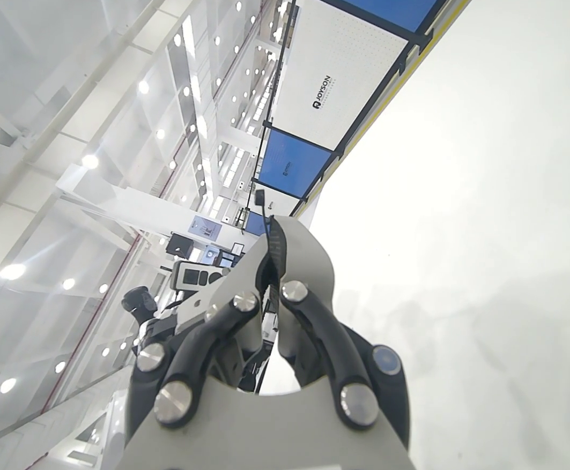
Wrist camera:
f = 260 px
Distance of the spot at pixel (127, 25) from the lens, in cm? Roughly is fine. 429 centimeters from the camera.
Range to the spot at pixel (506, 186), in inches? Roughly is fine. Close to 6 inches.
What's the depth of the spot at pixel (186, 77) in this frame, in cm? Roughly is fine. About 536 centimeters from the camera.
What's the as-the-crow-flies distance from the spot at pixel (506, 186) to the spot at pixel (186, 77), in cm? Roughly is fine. I get 671 centimeters.
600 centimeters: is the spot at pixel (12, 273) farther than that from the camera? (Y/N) N.
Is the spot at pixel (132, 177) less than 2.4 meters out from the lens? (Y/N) N.
